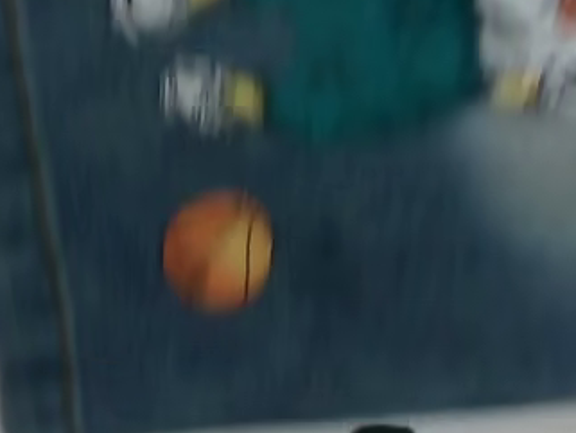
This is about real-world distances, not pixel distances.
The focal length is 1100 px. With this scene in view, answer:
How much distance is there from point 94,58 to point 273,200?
55mm

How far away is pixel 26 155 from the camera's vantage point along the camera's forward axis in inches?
9.70

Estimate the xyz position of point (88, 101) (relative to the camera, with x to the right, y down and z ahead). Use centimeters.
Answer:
(-4.5, -2.6, 25.0)

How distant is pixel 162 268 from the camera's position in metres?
0.26

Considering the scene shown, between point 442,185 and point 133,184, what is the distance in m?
0.08

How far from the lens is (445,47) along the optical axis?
27.5cm

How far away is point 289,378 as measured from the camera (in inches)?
11.04

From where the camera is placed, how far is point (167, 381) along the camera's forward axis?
0.878ft

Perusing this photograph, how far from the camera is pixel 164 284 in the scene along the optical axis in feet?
0.86

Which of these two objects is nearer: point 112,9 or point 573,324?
point 112,9

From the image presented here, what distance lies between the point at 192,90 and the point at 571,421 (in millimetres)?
153

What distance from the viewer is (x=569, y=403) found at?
1.034 feet

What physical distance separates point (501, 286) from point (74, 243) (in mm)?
115

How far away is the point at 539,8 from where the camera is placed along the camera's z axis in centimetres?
28.2

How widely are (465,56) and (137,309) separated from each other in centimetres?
10.3

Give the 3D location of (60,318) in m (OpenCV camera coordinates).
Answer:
(-0.054, 0.024, 0.256)

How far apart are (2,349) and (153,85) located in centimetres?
7.1

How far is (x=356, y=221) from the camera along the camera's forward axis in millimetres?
277

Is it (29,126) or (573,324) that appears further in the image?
(573,324)

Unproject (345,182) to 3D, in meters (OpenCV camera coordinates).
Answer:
(0.014, -0.008, 0.274)
